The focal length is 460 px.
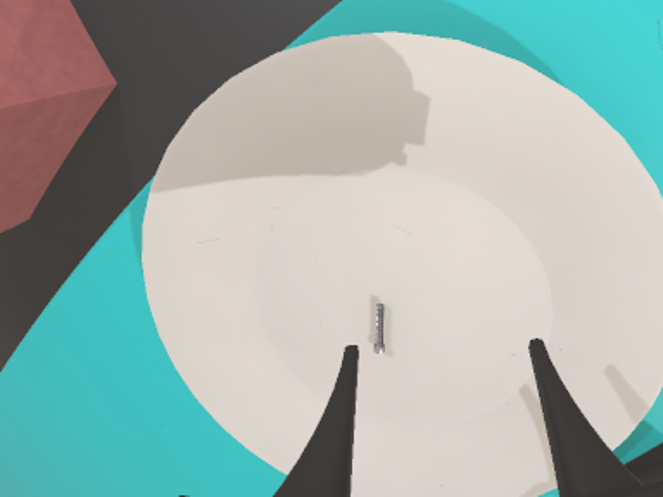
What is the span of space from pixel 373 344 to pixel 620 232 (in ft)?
0.344

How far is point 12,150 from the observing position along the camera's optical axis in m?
1.138

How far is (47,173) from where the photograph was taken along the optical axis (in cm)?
147.8

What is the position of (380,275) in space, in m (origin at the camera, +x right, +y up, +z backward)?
(0.018, -0.010, -0.172)

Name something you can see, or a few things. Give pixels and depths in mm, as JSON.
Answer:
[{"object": "bolt", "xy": [378, 344], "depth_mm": 181}, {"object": "plate", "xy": [427, 235], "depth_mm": 160}]

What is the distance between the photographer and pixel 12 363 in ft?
1.101

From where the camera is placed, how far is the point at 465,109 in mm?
127

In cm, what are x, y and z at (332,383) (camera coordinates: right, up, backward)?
(-0.1, -6.1, -20.4)

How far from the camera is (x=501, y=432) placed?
182 millimetres

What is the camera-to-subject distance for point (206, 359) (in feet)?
0.678

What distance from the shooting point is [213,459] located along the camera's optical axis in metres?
0.274

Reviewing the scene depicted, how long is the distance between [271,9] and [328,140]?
41.94 inches

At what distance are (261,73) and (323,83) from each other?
2.0 centimetres

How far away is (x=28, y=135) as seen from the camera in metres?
1.137
